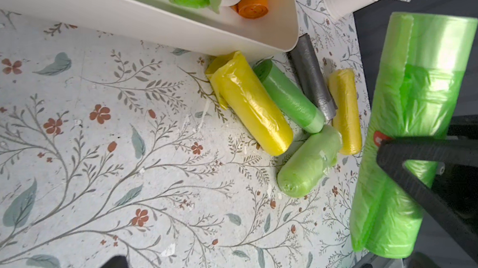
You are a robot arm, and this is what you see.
Which way should a virtual pan shift the view, left or right, so that the bright green roll at (x=311, y=161) drifts toward the edge?
left
If the bright green roll at (x=311, y=161) should be pushed toward the yellow roll at (x=239, y=90), do the fingers go on its left or right side in the camera image?
right
Rejecting the object shown higher in the frame, which of the yellow roll at (x=239, y=90) or the bright green roll at (x=311, y=161) would be chosen?
the bright green roll
